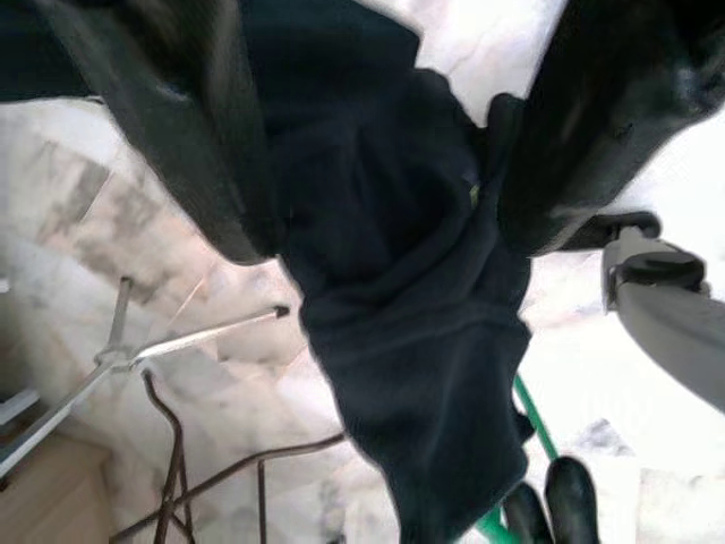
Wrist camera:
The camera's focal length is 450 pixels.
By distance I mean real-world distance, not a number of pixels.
<question>I want to know how far the spot at (71, 223) is from the spot at (292, 360).</question>
<answer>~629 mm.</answer>
<question>Find the depth of the spot at (36, 137).</question>
<answer>~1009 mm.</answer>
<question>distance from camera to the spot at (292, 360)?</question>
<answer>~1060 mm.</answer>
<question>does the camera sit more than 1800 mm from the spot at (71, 223)</question>
<answer>No.</answer>
<question>Check: the spot at (113, 202) nearer than 700 mm to camera?</question>
<answer>No.</answer>
